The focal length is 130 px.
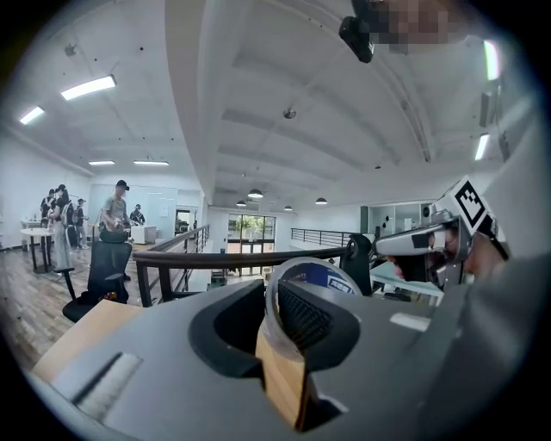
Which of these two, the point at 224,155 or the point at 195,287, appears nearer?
the point at 195,287

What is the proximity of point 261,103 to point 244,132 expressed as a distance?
1.140 meters

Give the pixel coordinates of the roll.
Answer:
(313, 274)

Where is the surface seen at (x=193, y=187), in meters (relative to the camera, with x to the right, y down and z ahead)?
(-3.276, -1.297, 4.763)

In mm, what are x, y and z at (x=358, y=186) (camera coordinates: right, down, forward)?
(4228, -1603, 5630)

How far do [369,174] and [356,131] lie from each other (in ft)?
10.379

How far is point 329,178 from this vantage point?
20.418ft

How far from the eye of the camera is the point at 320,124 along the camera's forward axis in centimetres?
289.5

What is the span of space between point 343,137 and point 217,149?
13.406 feet

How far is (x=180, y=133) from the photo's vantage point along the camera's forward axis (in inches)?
121.15

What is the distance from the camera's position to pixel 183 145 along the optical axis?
3.653 m

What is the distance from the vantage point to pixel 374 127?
8.237 ft

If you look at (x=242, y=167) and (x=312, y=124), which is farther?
(x=242, y=167)

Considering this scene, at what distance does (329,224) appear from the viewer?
700.8 centimetres

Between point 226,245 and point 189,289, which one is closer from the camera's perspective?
point 189,289

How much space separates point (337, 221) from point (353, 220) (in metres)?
0.862

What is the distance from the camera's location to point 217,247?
320.13 inches

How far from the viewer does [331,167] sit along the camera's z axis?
5286 mm
